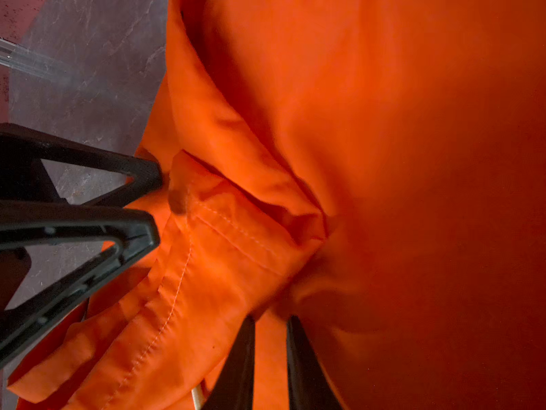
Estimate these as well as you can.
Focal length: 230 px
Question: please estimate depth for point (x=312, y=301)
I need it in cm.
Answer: 9.1

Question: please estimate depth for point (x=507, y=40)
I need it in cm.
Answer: 6.2

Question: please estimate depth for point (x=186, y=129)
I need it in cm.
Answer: 10.5

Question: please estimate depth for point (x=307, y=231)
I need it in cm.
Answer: 8.7

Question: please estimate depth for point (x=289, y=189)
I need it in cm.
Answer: 8.8

